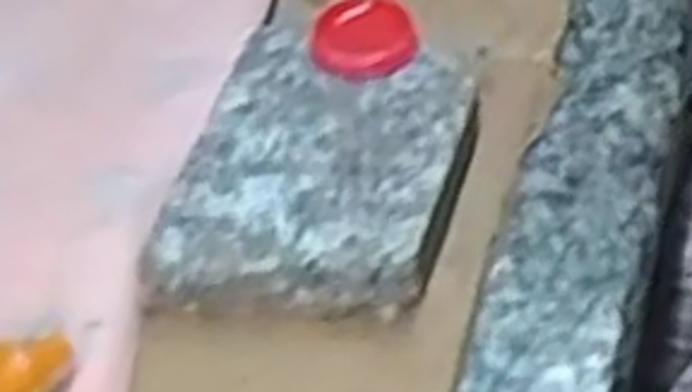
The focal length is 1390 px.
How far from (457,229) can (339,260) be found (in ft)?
0.13

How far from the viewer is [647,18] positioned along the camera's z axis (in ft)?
1.26

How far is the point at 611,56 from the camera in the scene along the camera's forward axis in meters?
0.37

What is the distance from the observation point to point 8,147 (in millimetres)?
352

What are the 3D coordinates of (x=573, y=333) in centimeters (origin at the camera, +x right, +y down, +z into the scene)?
(5.1, 3.1, 31.6)

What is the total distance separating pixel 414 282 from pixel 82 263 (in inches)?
3.03

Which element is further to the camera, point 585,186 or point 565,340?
point 585,186

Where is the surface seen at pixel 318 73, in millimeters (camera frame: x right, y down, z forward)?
(-7, -30, 337)

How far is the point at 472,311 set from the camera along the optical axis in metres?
0.32

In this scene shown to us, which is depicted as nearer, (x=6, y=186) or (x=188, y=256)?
(x=188, y=256)

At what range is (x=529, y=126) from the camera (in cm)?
35.5

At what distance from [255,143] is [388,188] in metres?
0.04

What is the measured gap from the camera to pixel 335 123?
12.87 inches

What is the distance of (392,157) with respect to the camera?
32.0 cm

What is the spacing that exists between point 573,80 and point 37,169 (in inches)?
5.57

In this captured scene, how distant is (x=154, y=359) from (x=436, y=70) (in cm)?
10.0

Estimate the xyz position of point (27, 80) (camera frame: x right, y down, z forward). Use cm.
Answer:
(-8.6, -3.1, 37.2)

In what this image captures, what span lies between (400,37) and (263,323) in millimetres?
80

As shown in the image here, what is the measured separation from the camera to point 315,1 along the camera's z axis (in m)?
0.38

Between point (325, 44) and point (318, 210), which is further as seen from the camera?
point (325, 44)

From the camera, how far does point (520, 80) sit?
1.192 feet
